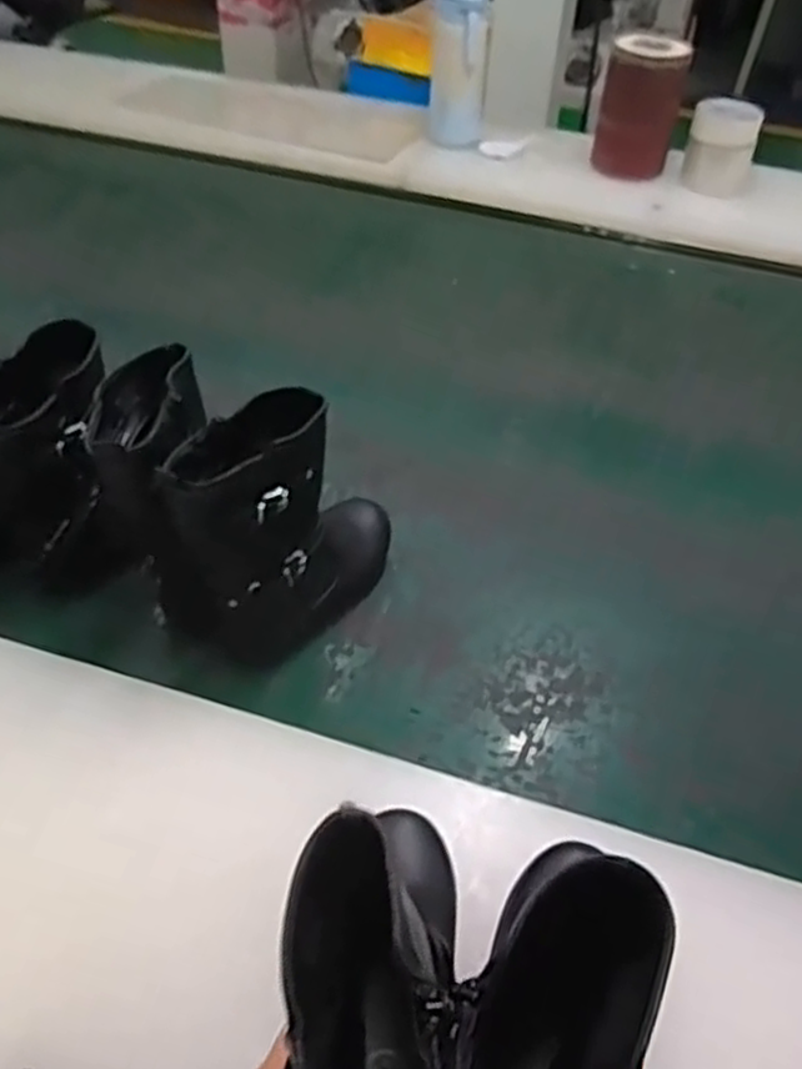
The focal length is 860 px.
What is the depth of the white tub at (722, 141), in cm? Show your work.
Edges: (733, 98), (708, 196)
Physical span ≈ 13.3 cm
Span in pixels = √((733 − 708)² + (196 − 98)²) = 101 px
Depth = focal length × physical span / span in pixels = 860 × 13.3 / 101 = 113.2 cm
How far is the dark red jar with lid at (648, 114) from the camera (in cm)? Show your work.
Edges: (657, 32), (620, 179)
Physical span ≈ 19.5 cm
Span in pixels = √((657 − 620)² + (179 − 32)²) = 152 px
Depth = focal length × physical span / span in pixels = 860 × 19.5 / 152 = 110.3 cm
